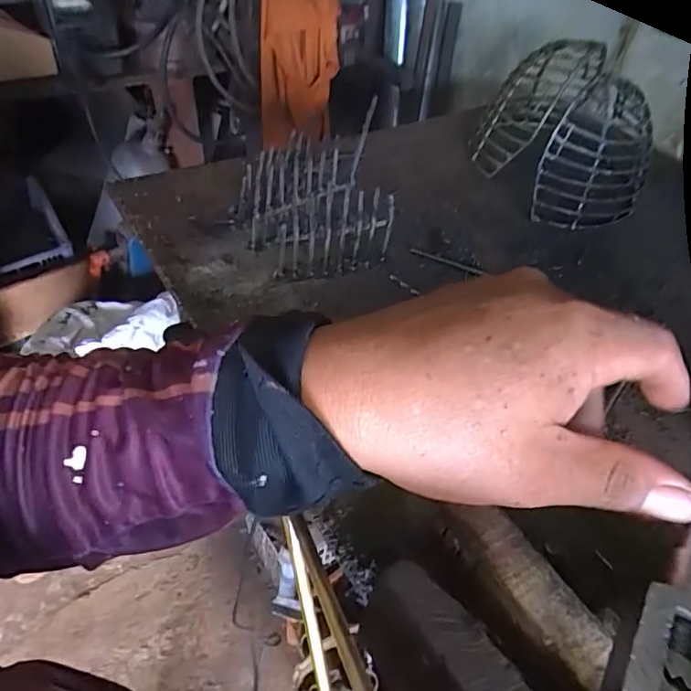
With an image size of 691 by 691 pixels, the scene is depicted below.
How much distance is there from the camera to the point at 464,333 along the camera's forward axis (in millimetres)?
170

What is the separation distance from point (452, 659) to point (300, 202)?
573 millimetres

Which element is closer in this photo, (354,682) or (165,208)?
(354,682)

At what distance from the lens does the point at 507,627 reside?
0.676 ft

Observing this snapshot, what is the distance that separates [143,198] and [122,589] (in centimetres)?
92.7

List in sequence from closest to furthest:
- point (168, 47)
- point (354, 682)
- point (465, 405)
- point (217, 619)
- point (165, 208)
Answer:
point (465, 405), point (354, 682), point (165, 208), point (217, 619), point (168, 47)

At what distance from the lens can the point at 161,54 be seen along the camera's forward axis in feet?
4.63

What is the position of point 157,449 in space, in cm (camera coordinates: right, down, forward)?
(-6.8, 3.8, 19.4)

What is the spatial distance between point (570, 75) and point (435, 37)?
34.80 inches

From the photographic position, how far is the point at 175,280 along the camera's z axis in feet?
2.04

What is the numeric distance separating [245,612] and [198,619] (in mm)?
108

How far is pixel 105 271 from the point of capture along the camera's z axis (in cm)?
150.3

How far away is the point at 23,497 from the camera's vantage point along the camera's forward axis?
0.22 metres

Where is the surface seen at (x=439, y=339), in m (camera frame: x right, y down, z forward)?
(0.030, -0.002, 0.171)

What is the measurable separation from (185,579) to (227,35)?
1.59m

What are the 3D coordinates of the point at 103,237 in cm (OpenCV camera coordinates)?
(-71.7, -32.1, 158.6)

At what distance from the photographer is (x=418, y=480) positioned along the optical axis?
174 mm

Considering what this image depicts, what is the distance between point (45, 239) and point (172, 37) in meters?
0.99

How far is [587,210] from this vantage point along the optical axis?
79.5 centimetres

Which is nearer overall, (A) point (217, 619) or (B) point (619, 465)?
(B) point (619, 465)

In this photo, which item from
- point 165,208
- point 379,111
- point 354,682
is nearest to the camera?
point 354,682

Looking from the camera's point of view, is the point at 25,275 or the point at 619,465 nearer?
the point at 619,465

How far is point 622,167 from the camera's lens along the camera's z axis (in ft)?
2.48
